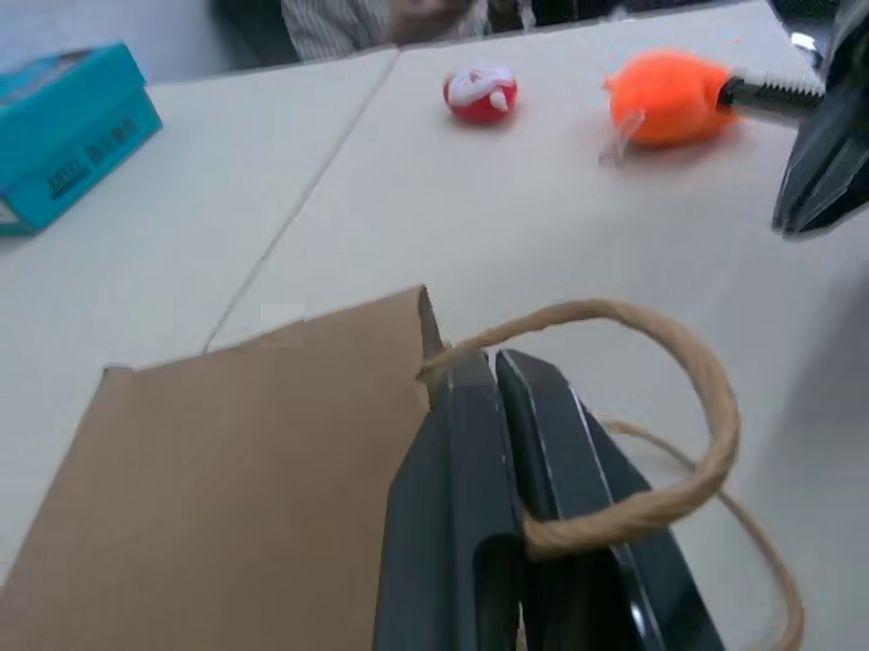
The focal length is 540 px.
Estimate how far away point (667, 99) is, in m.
0.34
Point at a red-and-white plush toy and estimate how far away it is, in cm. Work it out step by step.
Position in the image: (478, 94)
Edge pixels: (444, 93), (516, 93)
Apparent span = 516 - 444 = 72 px
Real span: about 6.1 cm
Depth = focal length * real span / apparent span = 540 * 6.1 / 72 = 45.8 cm
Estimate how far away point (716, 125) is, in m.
0.35
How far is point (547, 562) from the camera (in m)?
0.06
